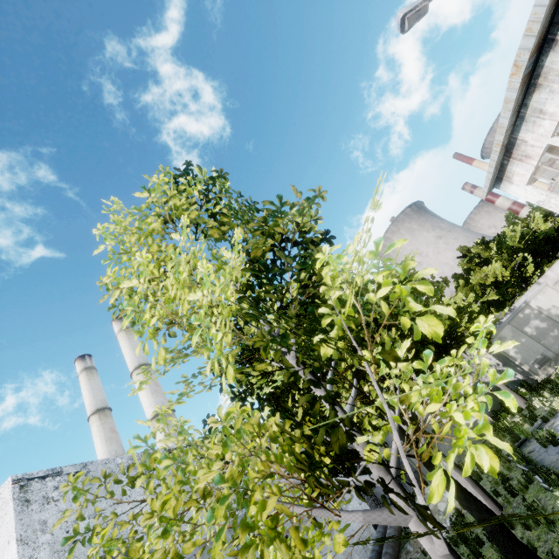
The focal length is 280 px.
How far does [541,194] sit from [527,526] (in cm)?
1959

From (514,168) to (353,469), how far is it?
23.9 meters

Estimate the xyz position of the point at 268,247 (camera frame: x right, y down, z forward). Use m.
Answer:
(-0.15, -0.44, 3.87)

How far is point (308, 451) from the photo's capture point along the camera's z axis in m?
2.07

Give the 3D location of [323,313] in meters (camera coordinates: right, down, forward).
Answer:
(0.47, 0.36, 2.97)

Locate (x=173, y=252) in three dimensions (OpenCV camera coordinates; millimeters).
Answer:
(-1158, -291, 3049)

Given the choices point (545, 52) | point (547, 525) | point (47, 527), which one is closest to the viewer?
point (47, 527)

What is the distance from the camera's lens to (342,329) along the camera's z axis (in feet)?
15.3

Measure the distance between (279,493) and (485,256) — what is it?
1026 inches

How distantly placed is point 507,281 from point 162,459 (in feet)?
91.0

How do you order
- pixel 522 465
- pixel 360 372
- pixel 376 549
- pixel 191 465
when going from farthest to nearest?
pixel 376 549 > pixel 522 465 > pixel 360 372 > pixel 191 465

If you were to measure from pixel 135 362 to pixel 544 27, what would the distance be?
39365 mm

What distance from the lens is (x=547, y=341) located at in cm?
1703

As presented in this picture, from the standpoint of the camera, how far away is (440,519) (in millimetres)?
12227

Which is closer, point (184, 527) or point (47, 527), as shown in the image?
point (47, 527)

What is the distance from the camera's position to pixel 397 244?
7.57 ft

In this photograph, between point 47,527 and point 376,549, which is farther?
point 376,549

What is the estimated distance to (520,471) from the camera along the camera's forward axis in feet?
34.8

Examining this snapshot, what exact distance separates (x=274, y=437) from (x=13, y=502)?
624cm

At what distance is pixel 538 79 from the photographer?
1379cm

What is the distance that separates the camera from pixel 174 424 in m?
3.45

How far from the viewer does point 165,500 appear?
248 cm

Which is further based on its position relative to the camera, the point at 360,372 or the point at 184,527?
the point at 184,527
